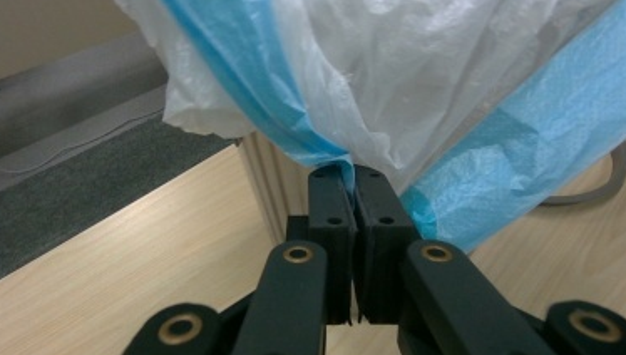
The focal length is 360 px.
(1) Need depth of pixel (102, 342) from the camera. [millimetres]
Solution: About 283 mm from the camera.
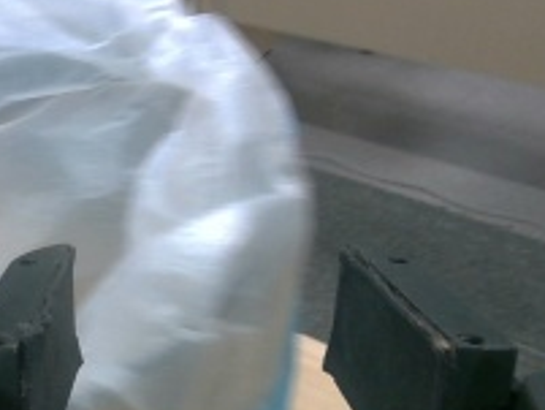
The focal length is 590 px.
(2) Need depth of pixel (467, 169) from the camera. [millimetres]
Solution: About 1750 mm from the camera.
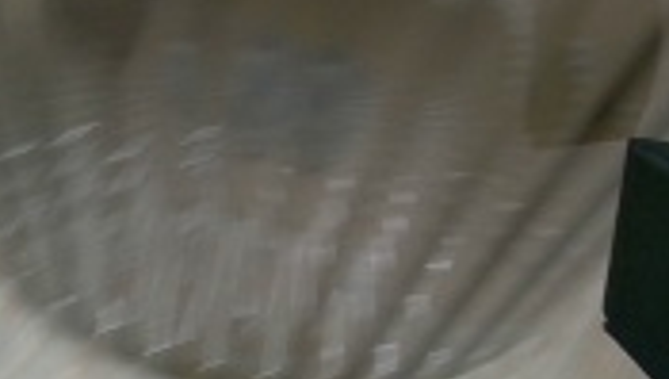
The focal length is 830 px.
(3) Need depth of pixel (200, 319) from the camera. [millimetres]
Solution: About 168 mm from the camera.
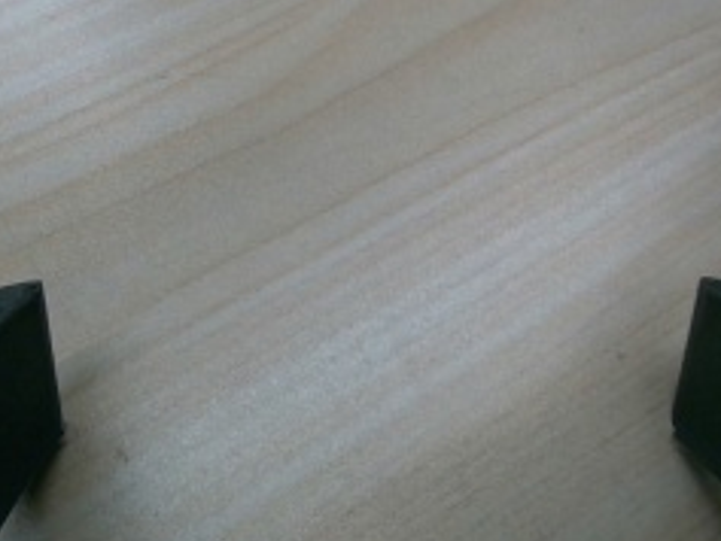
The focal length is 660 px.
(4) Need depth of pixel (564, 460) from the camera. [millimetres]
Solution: About 99 mm from the camera.
